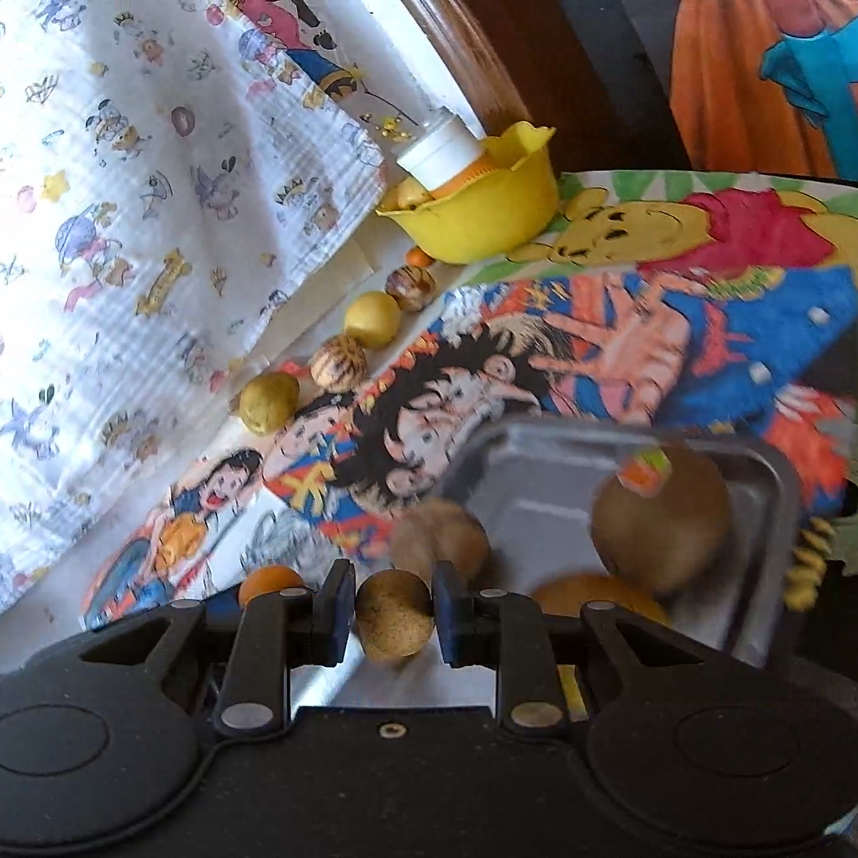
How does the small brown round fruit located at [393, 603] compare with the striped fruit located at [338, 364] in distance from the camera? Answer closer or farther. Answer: closer
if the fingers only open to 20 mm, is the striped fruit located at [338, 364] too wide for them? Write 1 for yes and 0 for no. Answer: 1
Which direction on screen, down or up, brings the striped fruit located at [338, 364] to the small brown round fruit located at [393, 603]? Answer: down
